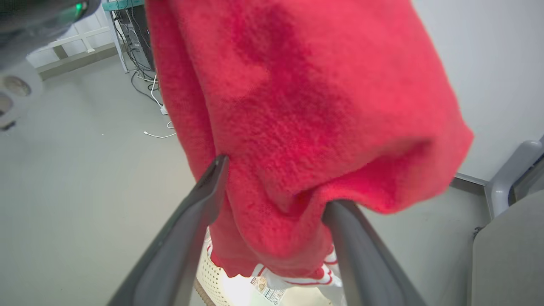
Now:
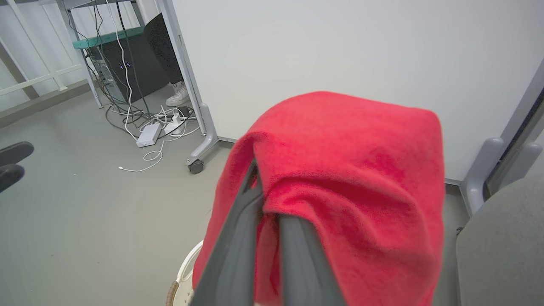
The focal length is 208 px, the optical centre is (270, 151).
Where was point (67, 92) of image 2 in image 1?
[95, 54]
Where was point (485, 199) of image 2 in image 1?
[510, 204]
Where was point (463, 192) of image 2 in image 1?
[487, 193]
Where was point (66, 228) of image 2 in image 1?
[94, 184]
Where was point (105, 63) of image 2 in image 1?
[132, 27]
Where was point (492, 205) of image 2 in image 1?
[521, 207]
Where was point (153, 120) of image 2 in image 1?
hidden
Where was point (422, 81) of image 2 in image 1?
[466, 71]
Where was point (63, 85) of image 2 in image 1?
[91, 47]
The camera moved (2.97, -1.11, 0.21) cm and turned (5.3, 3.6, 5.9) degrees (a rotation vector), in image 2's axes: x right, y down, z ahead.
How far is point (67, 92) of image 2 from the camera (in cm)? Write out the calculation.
Same point in image 1: (95, 54)
Lens distortion: too large to triangulate
Depth: about 201.2 cm
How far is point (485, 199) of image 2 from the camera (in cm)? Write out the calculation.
Same point in image 1: (510, 204)
Lens distortion: too large to triangulate
Depth: about 57.4 cm
